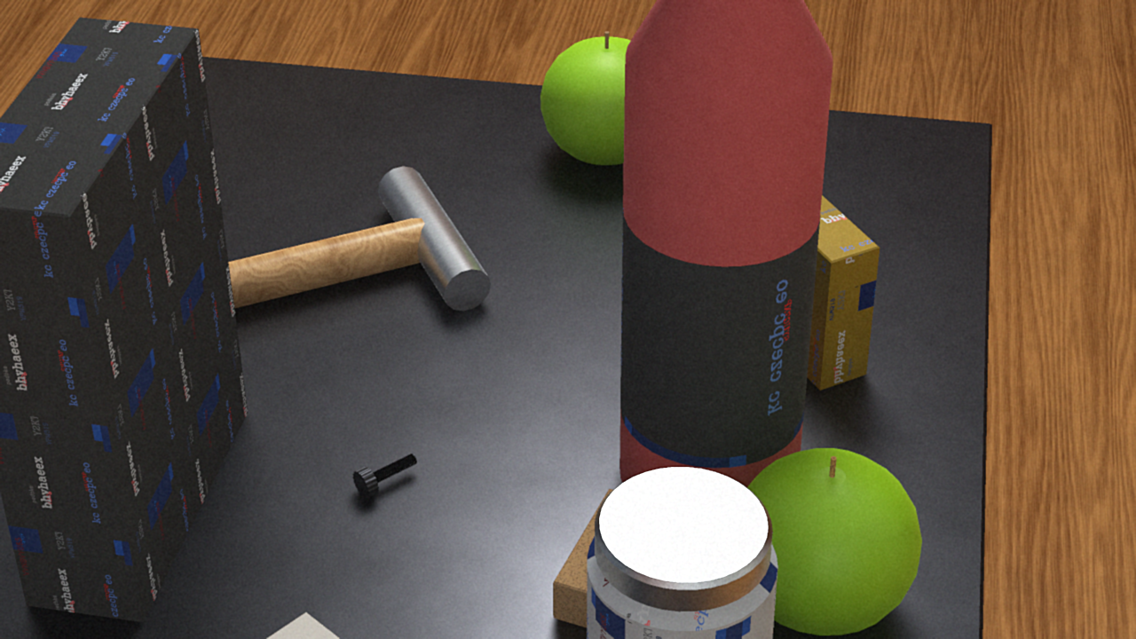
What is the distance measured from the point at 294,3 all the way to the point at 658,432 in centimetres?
181.5

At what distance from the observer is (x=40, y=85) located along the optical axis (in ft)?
2.881

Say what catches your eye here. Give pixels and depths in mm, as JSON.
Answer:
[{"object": "box", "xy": [112, 317], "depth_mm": 856}, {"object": "jar", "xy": [681, 560], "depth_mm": 748}]

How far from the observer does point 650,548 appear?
0.754 meters

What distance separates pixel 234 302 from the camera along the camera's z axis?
3.645ft

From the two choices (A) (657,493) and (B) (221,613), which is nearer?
(A) (657,493)

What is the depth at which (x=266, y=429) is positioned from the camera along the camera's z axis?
1.043 metres

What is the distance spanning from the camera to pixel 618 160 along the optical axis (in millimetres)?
1213

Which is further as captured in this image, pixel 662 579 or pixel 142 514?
pixel 142 514

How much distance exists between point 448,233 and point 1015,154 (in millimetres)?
1374

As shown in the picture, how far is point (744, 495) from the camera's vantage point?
0.776m

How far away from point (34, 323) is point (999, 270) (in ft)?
4.966

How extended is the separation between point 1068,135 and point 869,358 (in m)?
1.404

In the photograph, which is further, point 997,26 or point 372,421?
point 997,26

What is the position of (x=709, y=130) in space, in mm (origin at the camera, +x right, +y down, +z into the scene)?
(58, -77, 848)

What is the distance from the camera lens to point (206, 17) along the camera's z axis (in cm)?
263.8

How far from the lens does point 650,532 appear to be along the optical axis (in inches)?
29.92

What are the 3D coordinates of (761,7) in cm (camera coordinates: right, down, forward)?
(7.8, -12.6, 83.6)
